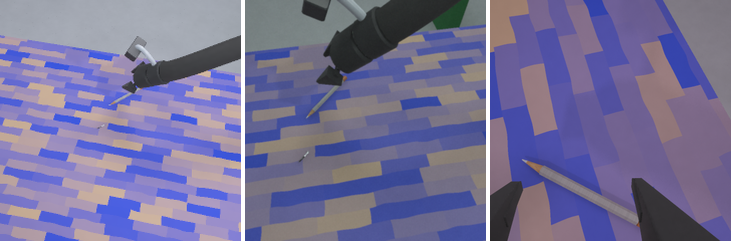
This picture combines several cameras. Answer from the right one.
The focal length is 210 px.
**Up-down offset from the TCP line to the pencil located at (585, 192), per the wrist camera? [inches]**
down by 2.5 inches

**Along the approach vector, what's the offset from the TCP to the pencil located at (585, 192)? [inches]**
2.2 inches

